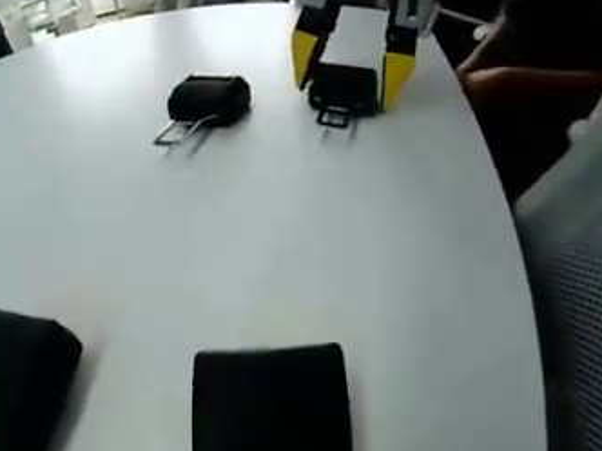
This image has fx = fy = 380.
Along the optical axis, what's the offset from point (93, 354) to point (64, 87)? Give it in mm.
Around 198mm, I think.
Where along the depth axis is point (17, 343), counting from the camera? Give it in mm.
111mm, roughly.
Point (184, 33): how much farther than point (543, 245)? Give it in mm.
Depth difference is 225mm.
camera to point (155, 53) distance pls
Give it in mm.
Approximately 374mm.
